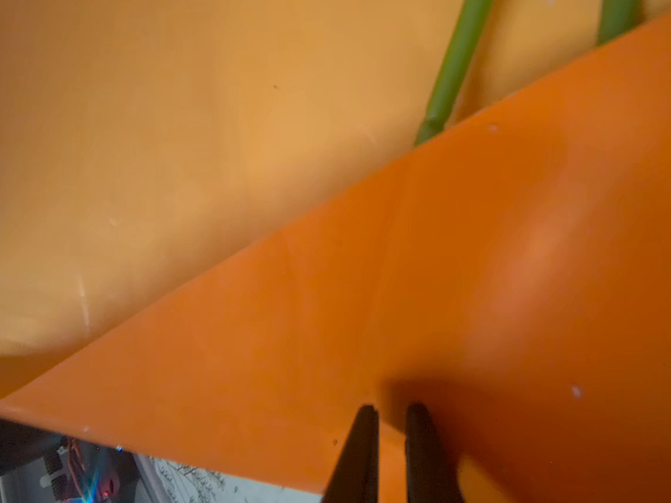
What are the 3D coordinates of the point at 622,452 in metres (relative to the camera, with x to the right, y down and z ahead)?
(0.055, 0.036, 0.072)

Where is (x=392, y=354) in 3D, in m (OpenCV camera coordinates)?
(0.015, 0.024, 0.102)

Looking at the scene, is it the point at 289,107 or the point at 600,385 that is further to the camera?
the point at 289,107

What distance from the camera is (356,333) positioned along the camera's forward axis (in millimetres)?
108

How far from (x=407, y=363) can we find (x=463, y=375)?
0.015 meters

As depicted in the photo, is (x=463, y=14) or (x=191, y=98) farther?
(x=191, y=98)

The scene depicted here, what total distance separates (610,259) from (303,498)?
12.6 cm

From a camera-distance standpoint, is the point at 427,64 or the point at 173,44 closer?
the point at 427,64

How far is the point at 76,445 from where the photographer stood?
0.966 ft

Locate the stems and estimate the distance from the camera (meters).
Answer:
[476,2], 0.063 meters

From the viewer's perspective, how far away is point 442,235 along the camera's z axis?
0.084 meters

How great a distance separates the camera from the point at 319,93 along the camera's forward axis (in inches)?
3.43

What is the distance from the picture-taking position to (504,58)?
66mm

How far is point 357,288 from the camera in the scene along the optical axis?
0.336 ft

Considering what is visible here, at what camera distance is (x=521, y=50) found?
0.211ft

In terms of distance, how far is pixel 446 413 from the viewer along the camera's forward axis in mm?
95
